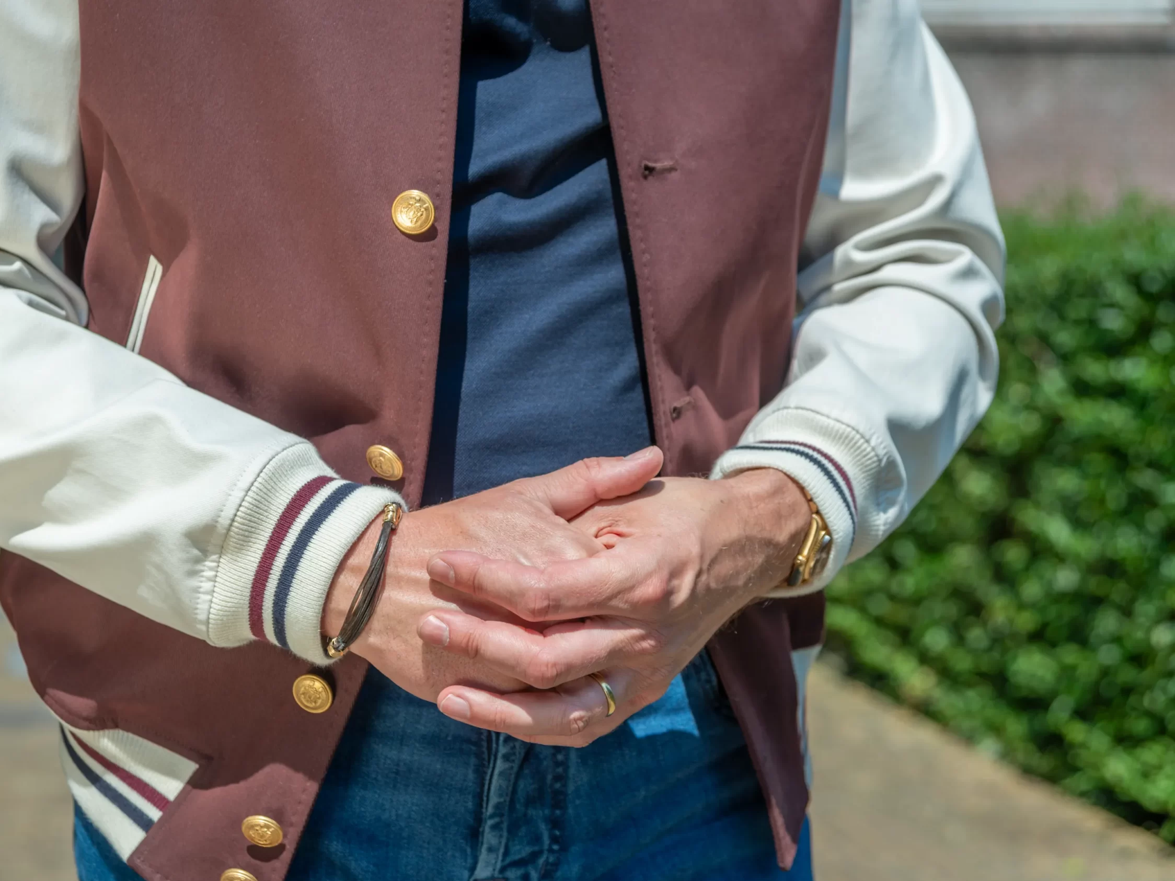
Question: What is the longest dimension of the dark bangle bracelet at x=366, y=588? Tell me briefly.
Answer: It comes to about 6.8 cm.

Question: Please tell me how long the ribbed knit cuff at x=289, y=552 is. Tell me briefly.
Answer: Maybe 8.1 cm.

